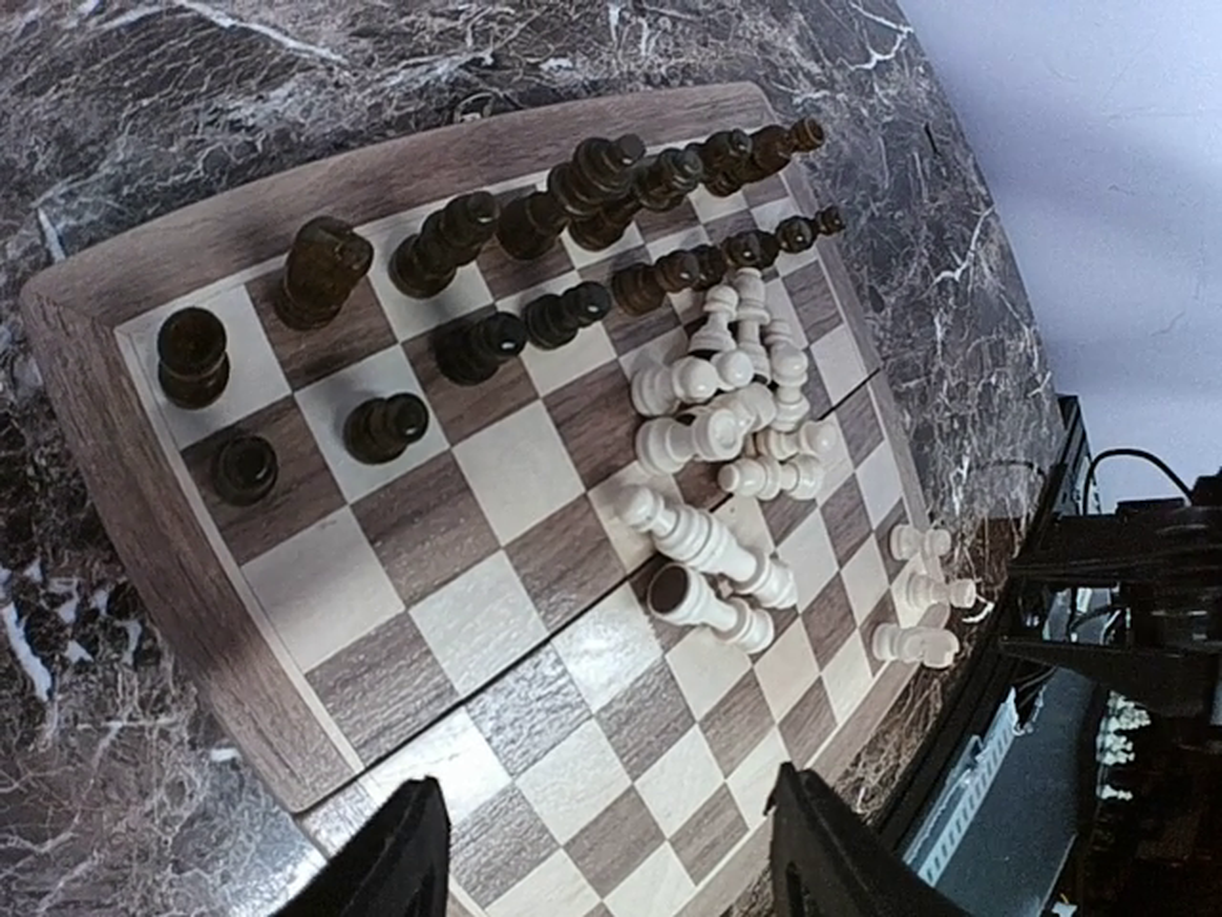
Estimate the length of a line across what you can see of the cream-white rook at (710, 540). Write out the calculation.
True size ≈ 1.6 cm
Opposite edges: (695, 569), (720, 521)
Size in the image = √((720 - 695)² + (569 - 521)²) = 54 px
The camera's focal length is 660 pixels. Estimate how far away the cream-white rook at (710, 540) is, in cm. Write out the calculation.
Depth = focal length × true size / size in the image = 660 × 1.6 / 54 = 19.6 cm
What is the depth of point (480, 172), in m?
0.176
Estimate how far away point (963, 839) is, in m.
0.368
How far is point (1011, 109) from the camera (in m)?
0.467
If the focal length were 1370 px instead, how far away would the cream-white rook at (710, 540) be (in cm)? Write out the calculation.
Depth = focal length × true size / size in the image = 1370 × 1.6 / 54 = 40.6 cm
